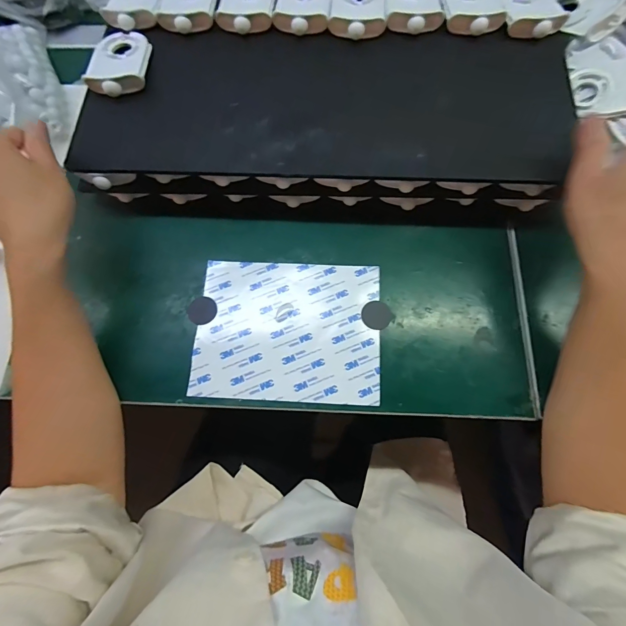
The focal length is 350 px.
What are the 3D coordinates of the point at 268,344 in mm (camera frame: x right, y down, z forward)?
(-43, 30, 332)

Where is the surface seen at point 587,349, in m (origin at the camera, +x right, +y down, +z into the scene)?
(0.214, 0.028, 0.269)

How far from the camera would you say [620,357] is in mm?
255

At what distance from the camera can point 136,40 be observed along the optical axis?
37.9cm

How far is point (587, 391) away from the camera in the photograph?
27.1cm

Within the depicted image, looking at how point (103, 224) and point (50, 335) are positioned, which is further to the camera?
point (103, 224)

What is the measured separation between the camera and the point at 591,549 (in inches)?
9.48

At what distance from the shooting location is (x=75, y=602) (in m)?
0.21

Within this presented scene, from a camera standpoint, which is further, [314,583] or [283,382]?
[283,382]

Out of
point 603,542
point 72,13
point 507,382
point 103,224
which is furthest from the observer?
point 72,13

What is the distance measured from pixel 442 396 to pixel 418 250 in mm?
148

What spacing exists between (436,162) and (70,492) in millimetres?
421

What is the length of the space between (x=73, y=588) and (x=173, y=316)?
0.21 metres

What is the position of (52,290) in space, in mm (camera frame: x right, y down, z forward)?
(-202, -17, 269)

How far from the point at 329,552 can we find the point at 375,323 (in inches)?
7.60

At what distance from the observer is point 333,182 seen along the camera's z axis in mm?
339

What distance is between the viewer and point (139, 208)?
377mm

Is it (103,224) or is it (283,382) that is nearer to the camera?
(283,382)

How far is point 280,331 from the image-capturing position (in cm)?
33.6

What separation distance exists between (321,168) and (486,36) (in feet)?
0.79

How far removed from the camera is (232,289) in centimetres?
35.1

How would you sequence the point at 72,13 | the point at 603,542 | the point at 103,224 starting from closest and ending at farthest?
1. the point at 603,542
2. the point at 103,224
3. the point at 72,13

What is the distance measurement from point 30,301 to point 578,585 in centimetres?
43.2
